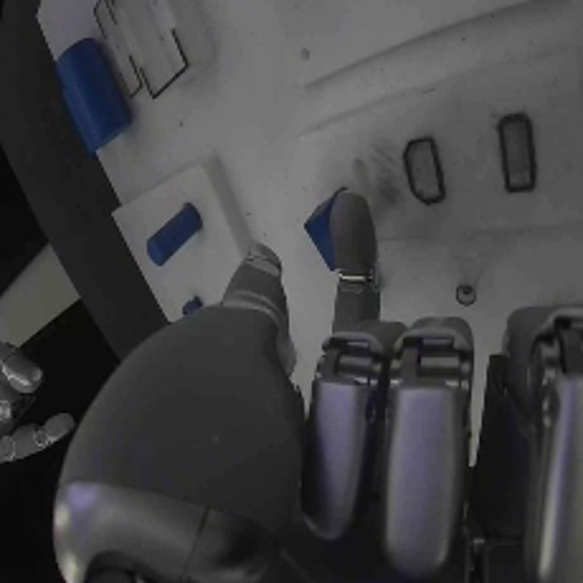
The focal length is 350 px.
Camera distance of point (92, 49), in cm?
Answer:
19 cm.
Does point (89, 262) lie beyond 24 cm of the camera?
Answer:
yes
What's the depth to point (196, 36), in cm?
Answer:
About 15 cm.
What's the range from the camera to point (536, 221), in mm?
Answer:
Estimated at 112 mm.
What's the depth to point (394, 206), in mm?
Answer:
Maybe 145 mm.
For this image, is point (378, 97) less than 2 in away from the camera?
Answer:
no
